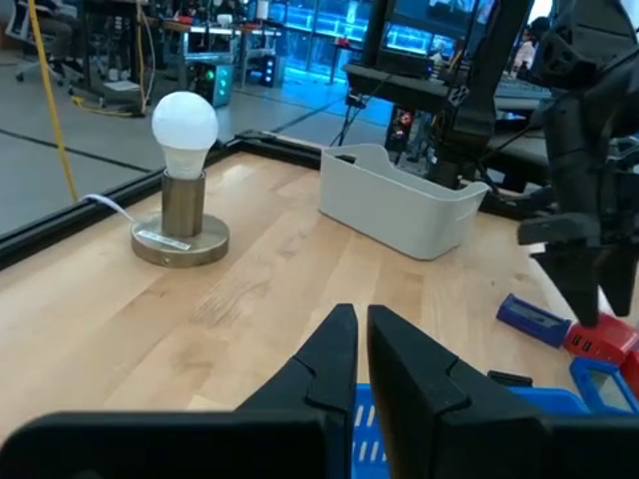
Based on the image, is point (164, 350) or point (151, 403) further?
point (164, 350)

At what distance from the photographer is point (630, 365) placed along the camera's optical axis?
0.367 m

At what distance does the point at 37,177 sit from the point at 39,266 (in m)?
2.627

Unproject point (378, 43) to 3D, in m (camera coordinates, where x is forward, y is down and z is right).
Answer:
(1.133, -0.515, 0.155)

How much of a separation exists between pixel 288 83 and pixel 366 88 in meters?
3.264

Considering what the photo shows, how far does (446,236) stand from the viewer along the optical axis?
0.517 m

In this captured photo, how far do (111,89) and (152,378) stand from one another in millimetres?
4344

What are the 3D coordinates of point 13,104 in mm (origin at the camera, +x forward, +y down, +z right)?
(3774, -1188, -2688)

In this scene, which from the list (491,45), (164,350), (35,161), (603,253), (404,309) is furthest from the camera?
(35,161)

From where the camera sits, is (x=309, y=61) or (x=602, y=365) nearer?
(x=602, y=365)

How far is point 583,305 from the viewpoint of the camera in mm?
370

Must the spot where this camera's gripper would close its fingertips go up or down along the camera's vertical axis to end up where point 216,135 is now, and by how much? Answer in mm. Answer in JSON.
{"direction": "up", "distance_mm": 119}

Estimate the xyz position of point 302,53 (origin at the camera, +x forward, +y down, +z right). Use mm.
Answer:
(4109, -1763, -158)

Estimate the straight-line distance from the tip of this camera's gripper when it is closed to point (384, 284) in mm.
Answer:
351

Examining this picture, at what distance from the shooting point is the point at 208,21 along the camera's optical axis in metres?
3.938

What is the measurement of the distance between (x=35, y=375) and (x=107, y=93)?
14.262 feet

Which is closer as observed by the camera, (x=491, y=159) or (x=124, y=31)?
(x=491, y=159)

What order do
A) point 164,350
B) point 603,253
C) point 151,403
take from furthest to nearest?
point 603,253 > point 164,350 > point 151,403

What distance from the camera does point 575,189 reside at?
1.255ft

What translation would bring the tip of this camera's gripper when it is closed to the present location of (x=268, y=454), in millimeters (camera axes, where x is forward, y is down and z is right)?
(-74, -2, -15)

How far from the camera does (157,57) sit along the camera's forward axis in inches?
162.48

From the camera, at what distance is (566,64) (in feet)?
1.267

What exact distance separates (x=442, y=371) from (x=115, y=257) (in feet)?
1.311

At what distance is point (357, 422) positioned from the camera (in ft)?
0.775

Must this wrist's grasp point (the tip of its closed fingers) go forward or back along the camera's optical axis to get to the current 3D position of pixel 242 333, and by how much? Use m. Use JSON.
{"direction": "forward", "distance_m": 0.234}

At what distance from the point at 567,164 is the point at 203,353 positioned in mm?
352

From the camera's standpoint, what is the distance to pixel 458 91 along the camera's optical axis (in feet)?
2.227
